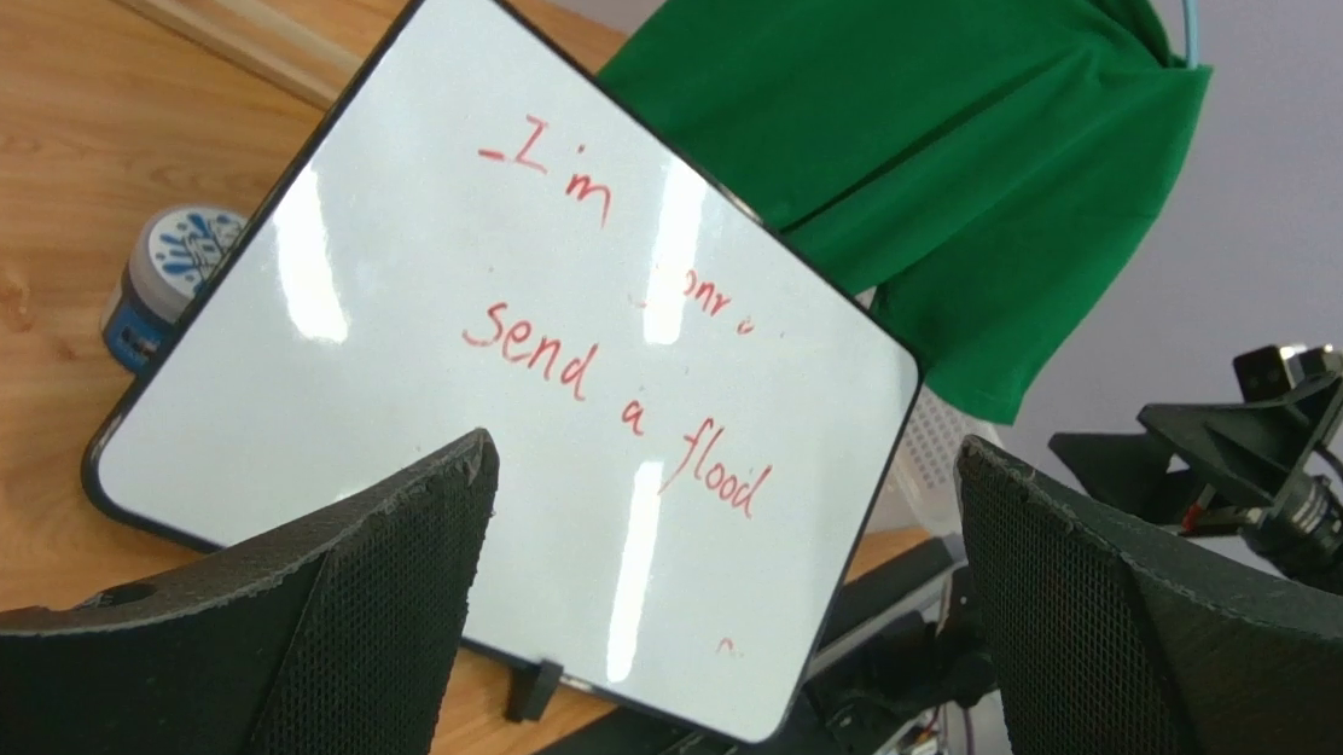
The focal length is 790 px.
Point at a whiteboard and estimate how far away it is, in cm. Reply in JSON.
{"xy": [500, 276], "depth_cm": 41.2}
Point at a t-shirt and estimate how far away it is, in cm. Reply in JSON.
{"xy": [902, 64], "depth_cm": 55.1}
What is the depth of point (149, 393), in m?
0.328
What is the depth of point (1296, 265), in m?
0.734
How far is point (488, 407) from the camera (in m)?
0.407
